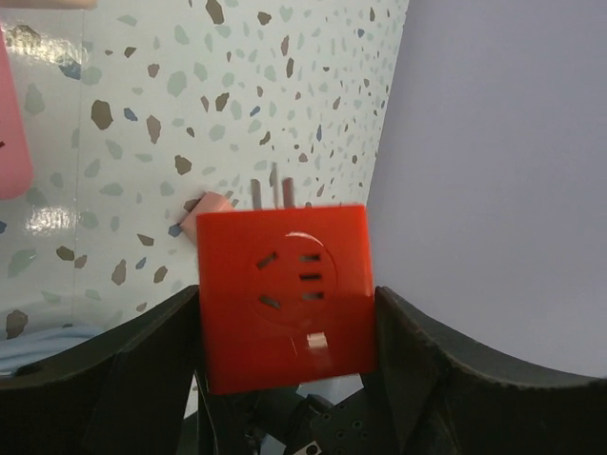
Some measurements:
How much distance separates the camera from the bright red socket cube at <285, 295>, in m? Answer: 0.125 meters
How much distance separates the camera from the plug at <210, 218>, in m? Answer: 0.125 meters
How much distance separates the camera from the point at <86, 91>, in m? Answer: 0.238 meters
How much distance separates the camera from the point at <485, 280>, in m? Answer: 0.620 meters
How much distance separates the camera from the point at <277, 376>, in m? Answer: 0.125 meters
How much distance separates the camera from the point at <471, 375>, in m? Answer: 0.061 meters
